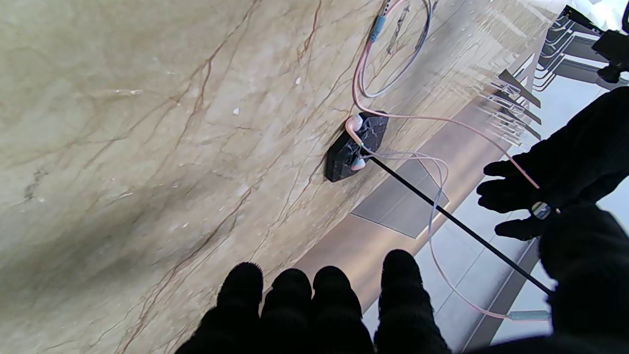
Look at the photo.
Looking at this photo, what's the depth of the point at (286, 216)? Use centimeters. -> 34.3 centimeters.
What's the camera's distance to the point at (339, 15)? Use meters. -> 0.195 meters.
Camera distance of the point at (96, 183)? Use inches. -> 5.9 inches.
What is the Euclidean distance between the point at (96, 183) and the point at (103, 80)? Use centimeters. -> 5.4 centimeters.
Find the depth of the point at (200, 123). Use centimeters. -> 17.1 centimeters.
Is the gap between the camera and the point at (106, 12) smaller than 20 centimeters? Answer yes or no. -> Yes.
